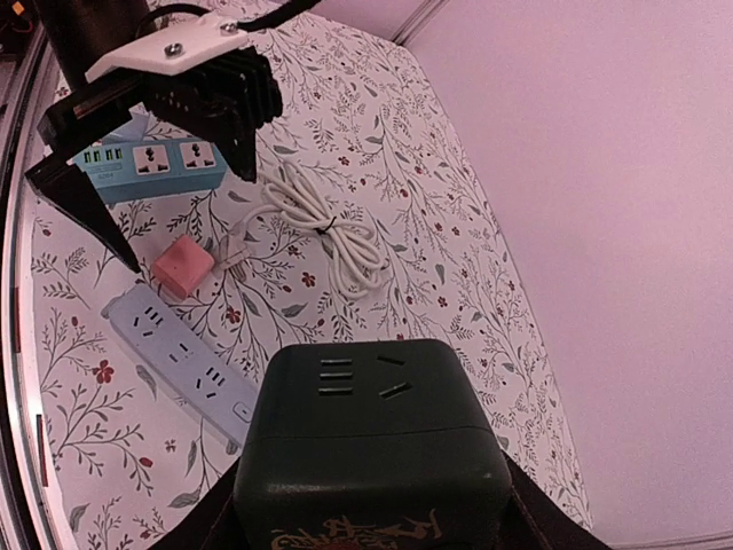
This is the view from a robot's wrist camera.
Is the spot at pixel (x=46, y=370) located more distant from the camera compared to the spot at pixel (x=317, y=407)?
Yes
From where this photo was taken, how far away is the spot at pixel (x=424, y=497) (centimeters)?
The scene depth at the spot at pixel (x=424, y=497) is 6.3 cm.
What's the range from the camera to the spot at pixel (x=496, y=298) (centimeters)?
Looking through the camera, the spot at pixel (x=496, y=298) is about 60.5 cm away.
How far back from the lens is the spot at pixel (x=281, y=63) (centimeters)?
In camera coordinates, the spot at pixel (x=281, y=63) has a depth of 53.7 cm.
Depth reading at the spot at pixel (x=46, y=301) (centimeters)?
The image puts the spot at pixel (x=46, y=301) at a depth of 24.7 cm.
